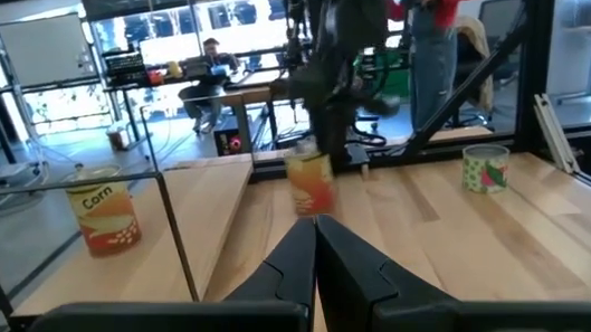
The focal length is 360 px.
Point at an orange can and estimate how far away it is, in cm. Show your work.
Position in the image: (308, 166)
Endpoints: (290, 182), (332, 175)
Size in pixels = sqrt((332 - 290)**2 + (182 - 175)**2) = 43 px
True size ~ 6.5 cm
Distance from the camera = focal length * true size / size in pixels = 360 * 6.5 / 43 = 54.4 cm
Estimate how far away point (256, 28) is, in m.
3.70
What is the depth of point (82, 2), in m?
3.75
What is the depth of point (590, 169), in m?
0.68
